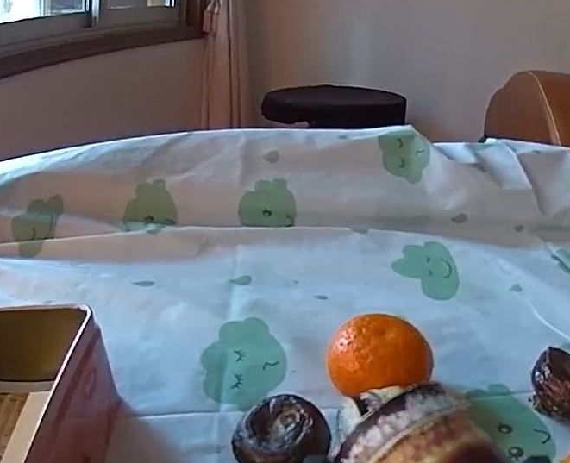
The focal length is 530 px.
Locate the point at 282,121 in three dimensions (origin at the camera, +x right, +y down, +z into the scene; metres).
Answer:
(-0.025, -0.446, 2.120)

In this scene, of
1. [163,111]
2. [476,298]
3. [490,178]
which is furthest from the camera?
[163,111]

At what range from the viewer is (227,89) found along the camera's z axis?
232.0 cm

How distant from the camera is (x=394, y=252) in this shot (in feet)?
1.20

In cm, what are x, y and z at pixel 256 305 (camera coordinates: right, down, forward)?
(-1.7, 4.2, 30.4)

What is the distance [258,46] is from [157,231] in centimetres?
236.2

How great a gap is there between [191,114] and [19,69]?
1063 mm

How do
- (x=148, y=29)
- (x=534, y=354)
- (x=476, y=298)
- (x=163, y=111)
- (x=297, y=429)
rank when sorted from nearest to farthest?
(x=297, y=429), (x=534, y=354), (x=476, y=298), (x=148, y=29), (x=163, y=111)

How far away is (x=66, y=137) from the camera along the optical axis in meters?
1.57

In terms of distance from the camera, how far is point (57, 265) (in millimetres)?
356

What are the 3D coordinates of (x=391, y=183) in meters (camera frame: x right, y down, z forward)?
(0.084, -0.039, 0.416)

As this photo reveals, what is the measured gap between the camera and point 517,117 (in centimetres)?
157.6

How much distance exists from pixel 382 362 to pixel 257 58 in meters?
2.55

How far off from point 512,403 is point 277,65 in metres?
2.53

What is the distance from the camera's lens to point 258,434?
185 mm

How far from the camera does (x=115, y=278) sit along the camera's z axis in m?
0.34

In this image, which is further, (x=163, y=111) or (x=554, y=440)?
(x=163, y=111)

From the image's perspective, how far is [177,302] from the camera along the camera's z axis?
0.31 meters

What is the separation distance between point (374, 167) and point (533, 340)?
0.20 metres

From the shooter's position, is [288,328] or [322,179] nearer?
[288,328]

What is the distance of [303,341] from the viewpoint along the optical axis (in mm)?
271

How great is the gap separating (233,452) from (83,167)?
0.30m

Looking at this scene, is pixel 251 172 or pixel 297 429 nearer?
pixel 297 429
